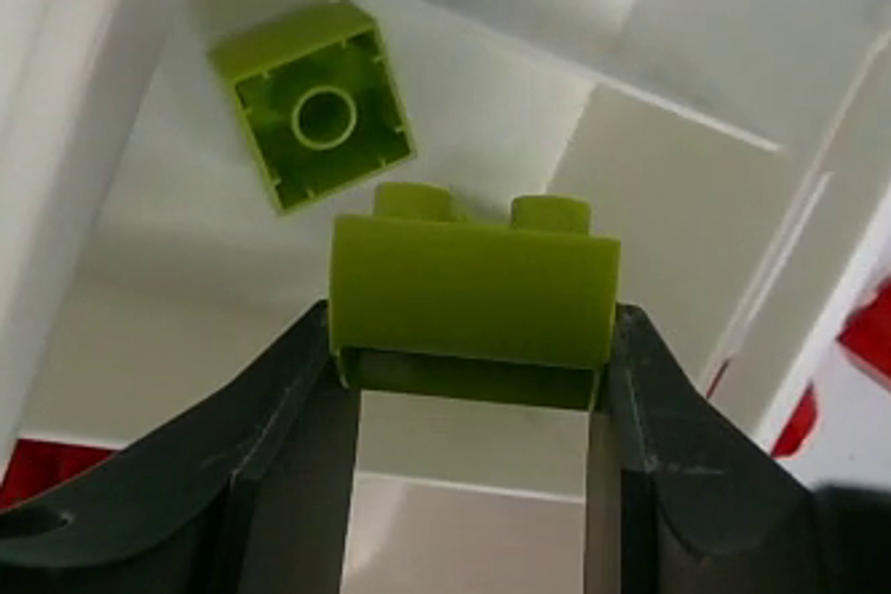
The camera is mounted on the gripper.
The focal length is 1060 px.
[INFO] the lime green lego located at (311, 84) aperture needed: 31 mm
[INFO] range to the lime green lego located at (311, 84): 203 mm
